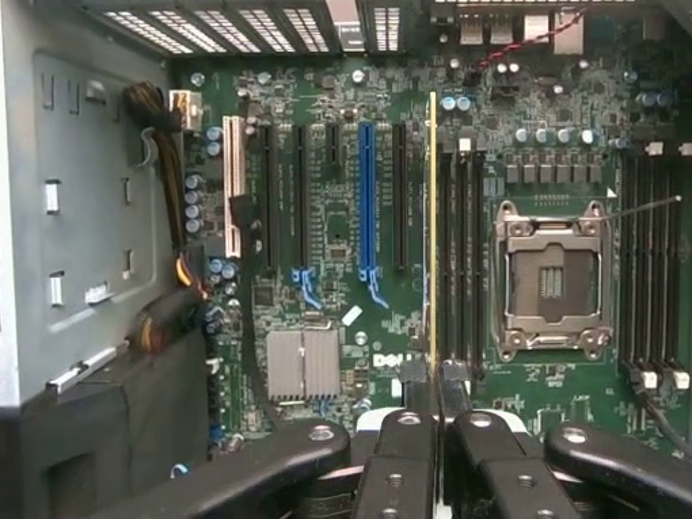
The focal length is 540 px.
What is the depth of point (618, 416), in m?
0.35
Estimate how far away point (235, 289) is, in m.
0.34
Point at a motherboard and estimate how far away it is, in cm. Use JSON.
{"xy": [556, 247], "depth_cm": 33.9}
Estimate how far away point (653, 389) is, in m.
0.34
